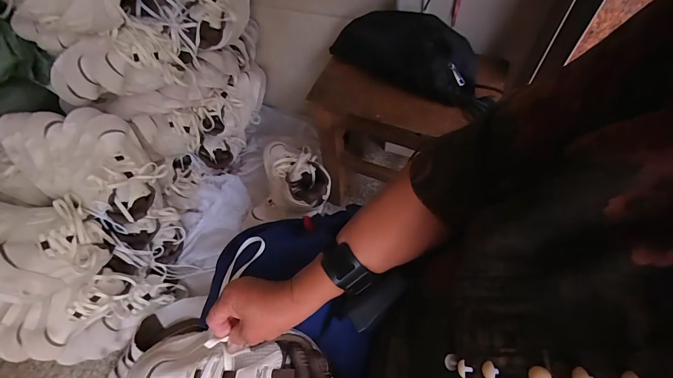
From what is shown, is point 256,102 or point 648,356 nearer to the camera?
point 648,356

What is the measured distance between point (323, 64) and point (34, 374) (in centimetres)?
107.6

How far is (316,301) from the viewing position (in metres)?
0.353

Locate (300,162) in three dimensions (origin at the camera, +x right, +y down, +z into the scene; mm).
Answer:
(-84, -61, 769)

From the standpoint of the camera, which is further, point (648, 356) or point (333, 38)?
point (333, 38)

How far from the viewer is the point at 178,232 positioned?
2.861 ft

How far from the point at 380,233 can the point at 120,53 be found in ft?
2.009

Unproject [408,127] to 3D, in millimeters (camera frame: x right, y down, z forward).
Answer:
(126, -106, 573)

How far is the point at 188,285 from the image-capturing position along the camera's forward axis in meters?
0.869

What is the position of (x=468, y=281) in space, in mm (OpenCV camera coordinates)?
(93, 66, 234)

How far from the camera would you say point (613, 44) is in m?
0.198

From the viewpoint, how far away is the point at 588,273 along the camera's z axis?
0.568 feet

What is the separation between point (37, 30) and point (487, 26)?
2.683ft

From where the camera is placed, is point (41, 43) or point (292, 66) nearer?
point (41, 43)

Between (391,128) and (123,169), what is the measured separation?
540 mm

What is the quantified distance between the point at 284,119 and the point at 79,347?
0.787 metres

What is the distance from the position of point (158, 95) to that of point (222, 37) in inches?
7.93

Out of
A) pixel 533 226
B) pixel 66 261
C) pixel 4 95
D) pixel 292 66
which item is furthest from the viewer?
pixel 292 66

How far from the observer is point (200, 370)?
378mm

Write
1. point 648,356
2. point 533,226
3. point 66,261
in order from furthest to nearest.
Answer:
point 66,261 → point 533,226 → point 648,356

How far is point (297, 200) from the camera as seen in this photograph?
75.3 cm

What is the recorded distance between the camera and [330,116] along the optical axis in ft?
2.069

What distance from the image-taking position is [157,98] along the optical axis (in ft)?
2.498
